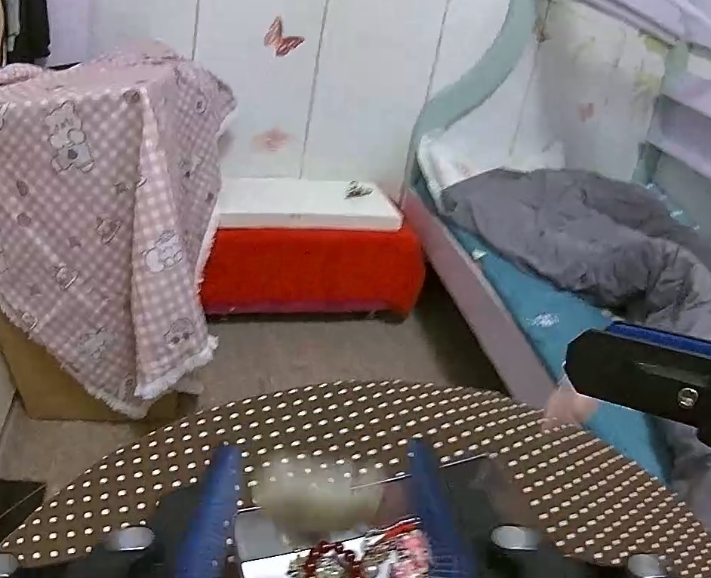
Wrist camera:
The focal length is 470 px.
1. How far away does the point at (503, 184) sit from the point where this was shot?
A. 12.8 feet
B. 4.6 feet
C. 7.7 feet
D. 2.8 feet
B.
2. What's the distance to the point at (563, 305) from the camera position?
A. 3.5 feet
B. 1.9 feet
A.
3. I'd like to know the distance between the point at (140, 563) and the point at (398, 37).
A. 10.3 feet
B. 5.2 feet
B.
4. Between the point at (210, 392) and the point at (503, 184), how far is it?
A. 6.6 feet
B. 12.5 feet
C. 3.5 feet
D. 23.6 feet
C.
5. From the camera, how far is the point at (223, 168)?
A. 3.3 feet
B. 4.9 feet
B.
